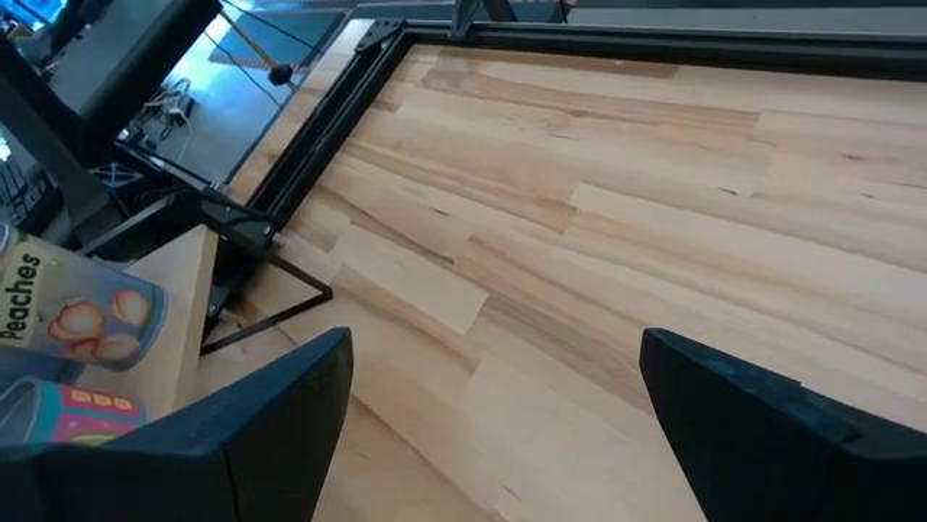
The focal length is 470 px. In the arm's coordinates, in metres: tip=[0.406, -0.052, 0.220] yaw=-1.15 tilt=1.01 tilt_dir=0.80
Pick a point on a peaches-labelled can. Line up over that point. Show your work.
Peaches-labelled can: at (65, 313)
Where the gripper would land: (668, 468)
Gap right in the image ≈ -0.297 m
Gap up in the image ≈ 0.080 m
Image right, in the arm's axes = (cos(yaw), sin(yaw)) = (cos(-1.15), sin(-1.15)) = (0.408, -0.913)
Image up, in the arm's axes = (-sin(yaw), cos(yaw)) = (0.913, 0.408)
Move = gap right × image right + gap up × image up = -0.297 × (0.408, -0.913) + 0.080 × (0.913, 0.408) = (-0.048, 0.304) m
Goal = tip + move = (0.406, -0.052) + (-0.048, 0.304) = (0.358, 0.252) m
Length of the move = √((-0.048)² + 0.304²) = 0.308 m
Lined up before moving (within 0.02 m)? 0.308 ≥ 0.02, so no
